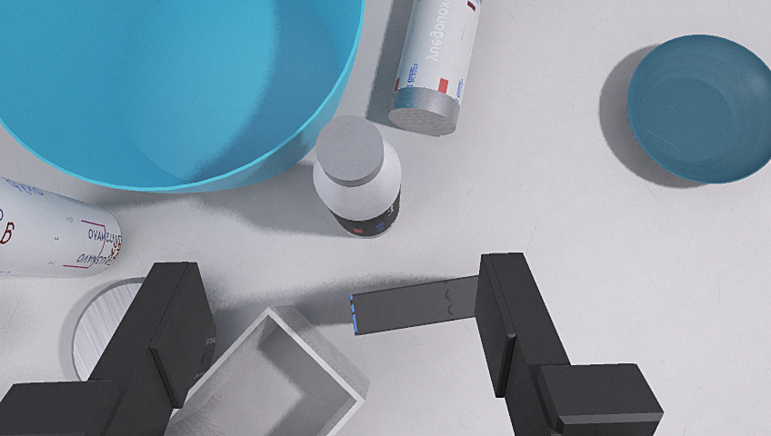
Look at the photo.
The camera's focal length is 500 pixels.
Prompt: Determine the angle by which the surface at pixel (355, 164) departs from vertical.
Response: 90 deg.

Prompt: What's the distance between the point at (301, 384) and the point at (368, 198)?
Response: 166 mm.

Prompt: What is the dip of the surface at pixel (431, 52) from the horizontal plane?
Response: 7 deg.

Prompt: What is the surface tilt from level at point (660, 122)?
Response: 0 deg.

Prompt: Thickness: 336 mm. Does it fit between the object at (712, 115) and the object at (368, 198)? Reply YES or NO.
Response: NO.

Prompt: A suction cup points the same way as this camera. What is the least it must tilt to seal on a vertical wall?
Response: 81 deg.

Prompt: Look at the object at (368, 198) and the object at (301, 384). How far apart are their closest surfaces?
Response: 65 mm.

